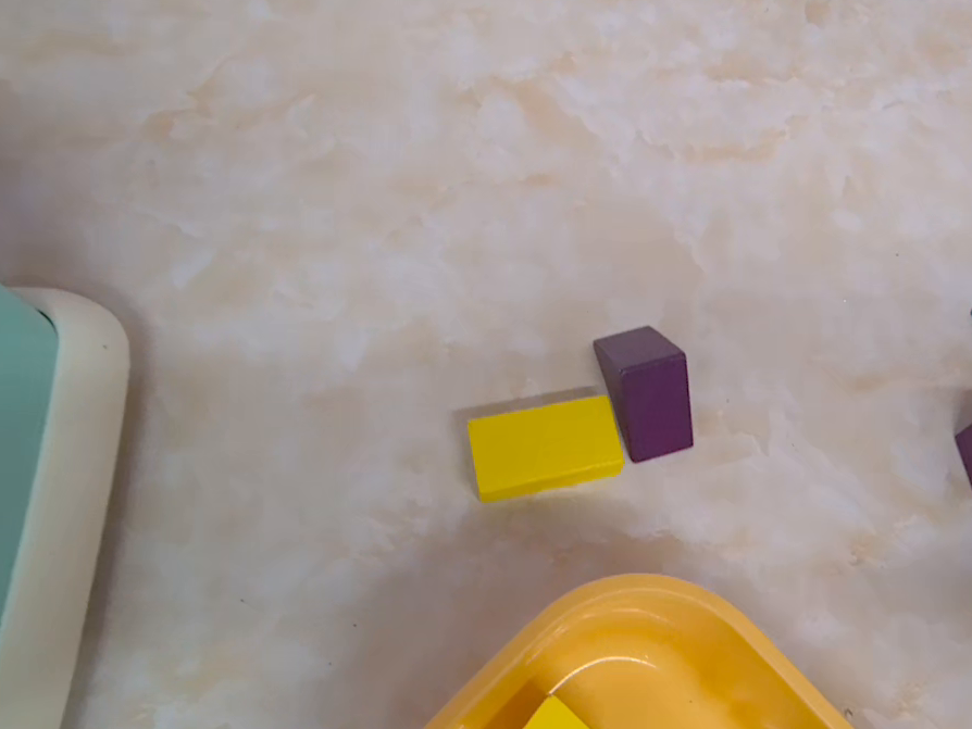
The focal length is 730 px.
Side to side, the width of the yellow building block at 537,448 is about 3.2 centimetres.
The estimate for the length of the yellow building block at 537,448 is 6.0 centimetres.
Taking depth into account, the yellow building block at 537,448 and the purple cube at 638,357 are 5.4 centimetres apart.
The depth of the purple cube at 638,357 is 30.2 centimetres.
